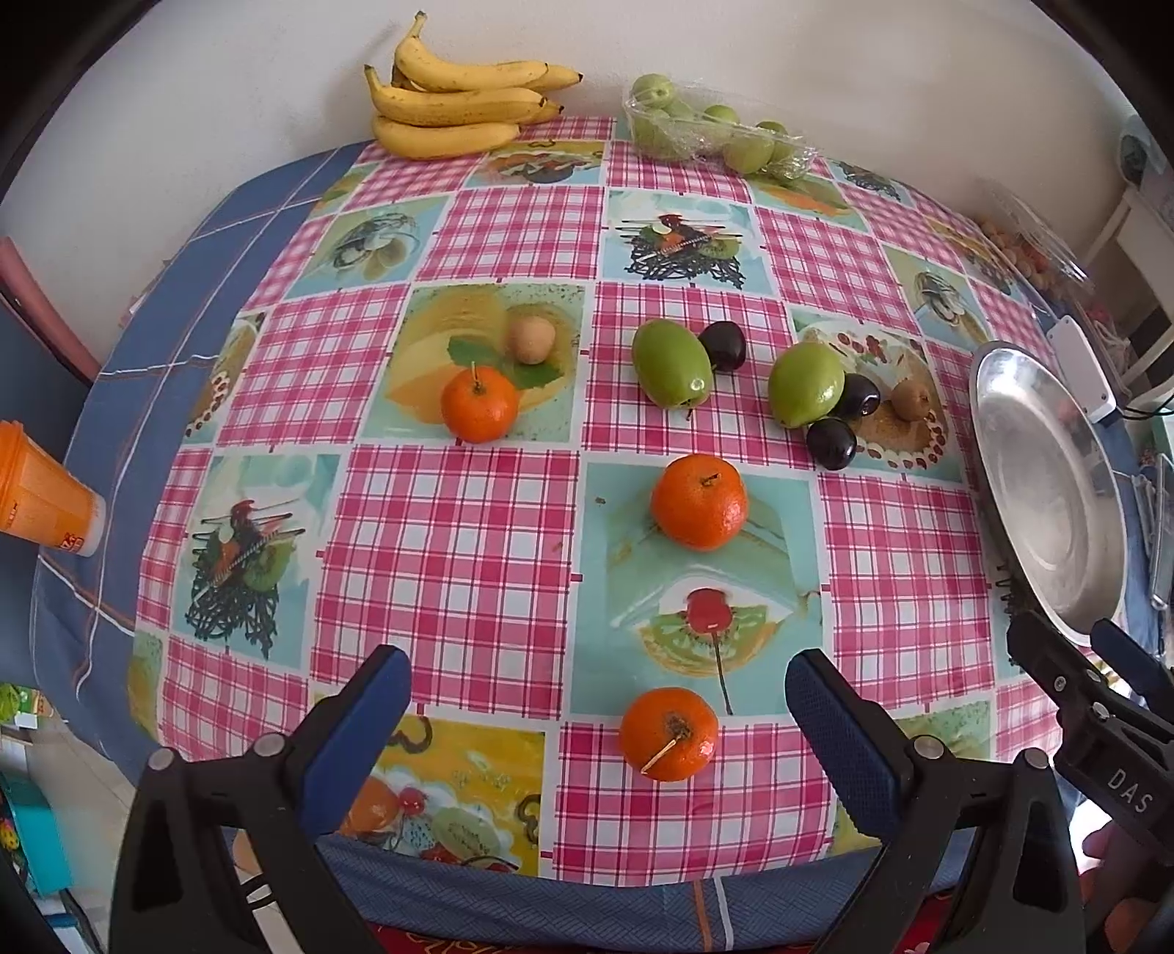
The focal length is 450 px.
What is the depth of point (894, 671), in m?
0.175
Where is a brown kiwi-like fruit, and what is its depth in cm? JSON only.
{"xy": [910, 395], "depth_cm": 20.7}
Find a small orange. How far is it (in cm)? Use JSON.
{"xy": [698, 494], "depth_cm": 17.0}
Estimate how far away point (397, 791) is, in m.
0.155
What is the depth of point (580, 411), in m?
0.220
